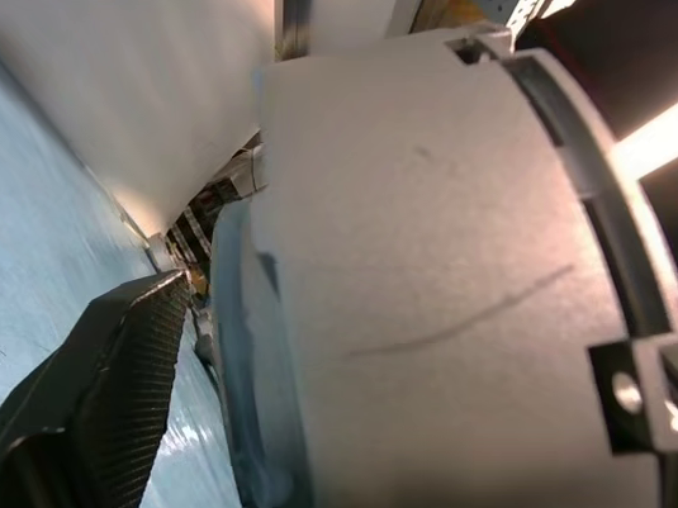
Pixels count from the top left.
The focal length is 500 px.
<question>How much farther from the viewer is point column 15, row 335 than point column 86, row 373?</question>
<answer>~6.9 inches</answer>
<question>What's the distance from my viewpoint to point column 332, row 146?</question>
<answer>~2.5 inches</answer>
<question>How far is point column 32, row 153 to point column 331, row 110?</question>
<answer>~18.7 inches</answer>
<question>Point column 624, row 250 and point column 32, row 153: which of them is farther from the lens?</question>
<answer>point column 32, row 153</answer>
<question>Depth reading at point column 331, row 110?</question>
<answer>~2.6 inches</answer>
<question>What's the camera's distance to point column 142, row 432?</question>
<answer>~3.0 inches</answer>
